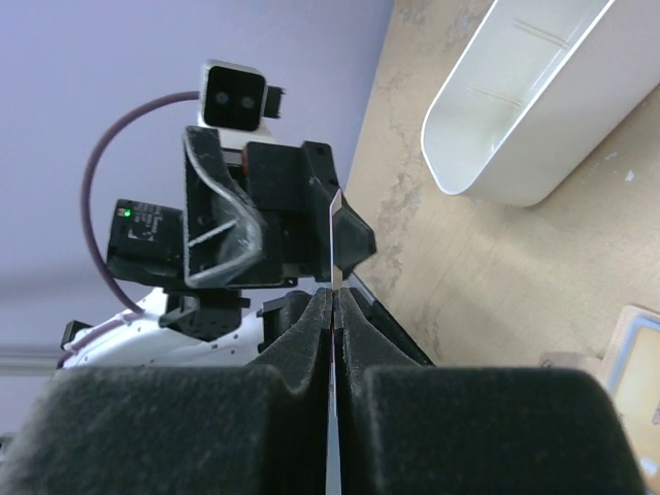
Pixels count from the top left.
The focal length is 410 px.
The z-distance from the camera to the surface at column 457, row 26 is 471 millimeters.
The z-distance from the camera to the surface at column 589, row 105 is 256 millimeters.
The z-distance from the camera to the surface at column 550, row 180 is 306 millimeters.
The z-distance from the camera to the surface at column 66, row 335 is 481 millimeters.
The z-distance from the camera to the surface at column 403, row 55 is 584 millimeters.
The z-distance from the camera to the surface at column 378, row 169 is 614 millimeters.
